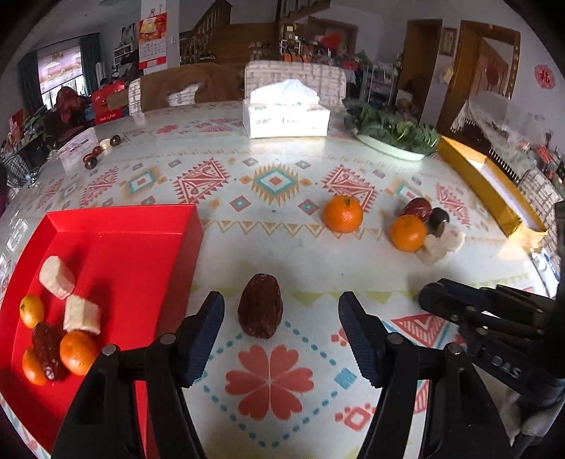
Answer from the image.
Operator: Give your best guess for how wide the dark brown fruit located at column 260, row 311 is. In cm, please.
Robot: 2.7 centimetres wide.
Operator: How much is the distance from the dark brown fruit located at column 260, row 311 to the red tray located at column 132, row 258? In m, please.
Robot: They're about 0.130 metres apart.
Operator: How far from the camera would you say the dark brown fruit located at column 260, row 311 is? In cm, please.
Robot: Roughly 12.5 centimetres.
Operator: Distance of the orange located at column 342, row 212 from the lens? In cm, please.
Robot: Close to 18.3 centimetres.
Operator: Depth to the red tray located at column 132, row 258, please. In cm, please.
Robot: The red tray located at column 132, row 258 sits about 16.3 centimetres away.
